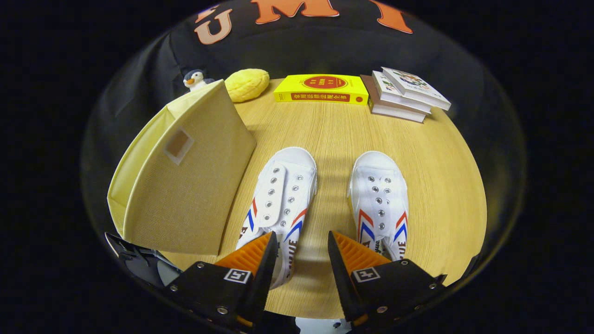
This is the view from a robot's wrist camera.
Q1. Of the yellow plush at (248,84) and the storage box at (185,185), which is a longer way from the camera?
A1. the yellow plush

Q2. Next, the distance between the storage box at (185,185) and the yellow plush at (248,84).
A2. 39.6 cm

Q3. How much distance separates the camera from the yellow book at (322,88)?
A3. 35.3 cm

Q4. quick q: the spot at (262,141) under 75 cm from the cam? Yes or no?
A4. yes

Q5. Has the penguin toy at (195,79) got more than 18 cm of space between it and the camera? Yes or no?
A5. yes

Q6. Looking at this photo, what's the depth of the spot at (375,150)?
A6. 26.2 cm

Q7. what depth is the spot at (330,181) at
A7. 23.6 cm

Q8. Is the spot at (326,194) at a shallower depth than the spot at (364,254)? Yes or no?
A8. no

